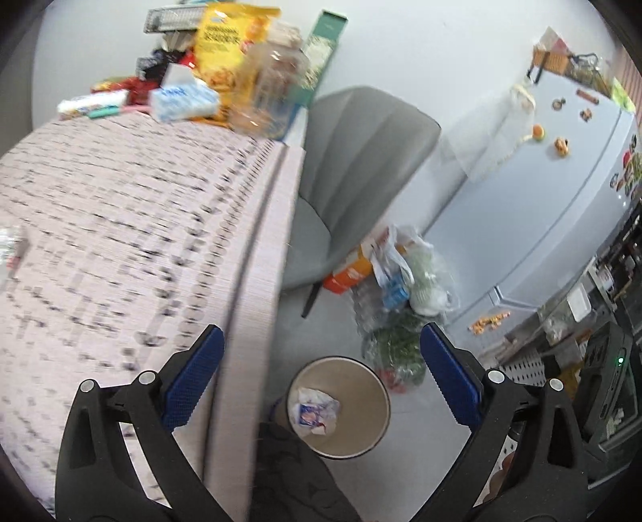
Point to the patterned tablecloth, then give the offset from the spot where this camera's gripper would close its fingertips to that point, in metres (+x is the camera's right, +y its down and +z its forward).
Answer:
(120, 240), offset (-0.191, -0.051, 0.048)

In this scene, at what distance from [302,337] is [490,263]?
804mm

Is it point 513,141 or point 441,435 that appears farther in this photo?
point 441,435

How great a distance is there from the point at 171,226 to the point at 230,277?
3.38 inches

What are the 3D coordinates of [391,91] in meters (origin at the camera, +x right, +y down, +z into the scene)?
(0.255, -0.598, 0.718)

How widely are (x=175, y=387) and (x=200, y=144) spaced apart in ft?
1.259

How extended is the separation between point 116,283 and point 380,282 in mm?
972

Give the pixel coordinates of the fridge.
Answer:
(561, 180)

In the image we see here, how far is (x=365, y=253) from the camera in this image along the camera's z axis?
1.062m

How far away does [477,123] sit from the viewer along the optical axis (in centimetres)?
72.9

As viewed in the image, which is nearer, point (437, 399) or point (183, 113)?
point (183, 113)

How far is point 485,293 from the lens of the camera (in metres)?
0.746

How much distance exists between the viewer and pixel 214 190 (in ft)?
0.899

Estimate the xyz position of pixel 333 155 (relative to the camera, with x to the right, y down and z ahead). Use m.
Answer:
(0.042, -0.332, 0.756)

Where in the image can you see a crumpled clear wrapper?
(10, 244)

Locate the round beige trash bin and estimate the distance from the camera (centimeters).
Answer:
(363, 395), 56.2 centimeters

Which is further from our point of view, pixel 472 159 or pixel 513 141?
pixel 472 159

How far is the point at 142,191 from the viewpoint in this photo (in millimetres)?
227

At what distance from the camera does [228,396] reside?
0.143m

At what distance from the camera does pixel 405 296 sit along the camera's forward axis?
2.952ft

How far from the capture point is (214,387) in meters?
0.142
